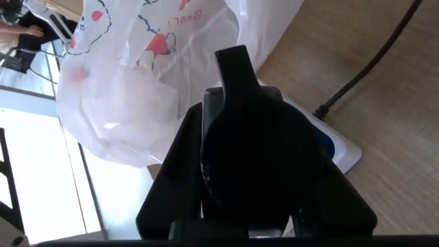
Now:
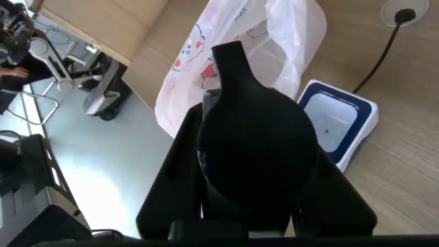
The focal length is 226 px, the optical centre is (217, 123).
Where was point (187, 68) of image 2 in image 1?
[93, 49]
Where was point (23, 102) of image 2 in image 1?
[48, 62]
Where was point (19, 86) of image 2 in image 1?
[37, 46]
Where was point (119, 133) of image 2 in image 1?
hidden
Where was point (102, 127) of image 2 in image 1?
hidden
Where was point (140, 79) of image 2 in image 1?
hidden
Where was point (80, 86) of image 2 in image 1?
hidden
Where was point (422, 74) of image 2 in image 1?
out of view
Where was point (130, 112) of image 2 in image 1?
hidden
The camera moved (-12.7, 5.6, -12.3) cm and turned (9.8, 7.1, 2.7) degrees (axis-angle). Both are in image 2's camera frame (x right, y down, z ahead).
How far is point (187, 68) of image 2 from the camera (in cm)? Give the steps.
Same point in image 1: (93, 49)
Lens distortion: small
Corrected for the turn = (93, 49) rotated by (-9.8, -7.1, -2.7) degrees = (57, 93)
Disparity in x = 57 - 187 = -130 px
Pixels from centre = 57 - 217 = -160 px
Depth = (focal length · move right - pixels from centre · move ahead) / disparity = (226 · (-12.7) - (-160) · (-12.3)) / (-130) = (-2870.2 - 1968) / (-130) = -4838.2 / (-130) = 37.2 cm
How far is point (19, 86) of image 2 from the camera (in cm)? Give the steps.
Same point in image 1: (37, 46)
Lens distortion: small
Corrected for the turn = (37, 46) rotated by (-9.8, -7.1, -2.7) degrees = (-8, 91)
Disparity in x = -8 - 19 = -27 px
Pixels from centre = -8 - 217 = -225 px
Depth = (focal length · move right - pixels from centre · move ahead) / disparity = (226 · (-12.7) - (-225) · (-12.3)) / (-27) = (-2870.2 - 2767.5) / (-27) = -5637.7 / (-27) = 208.8 cm
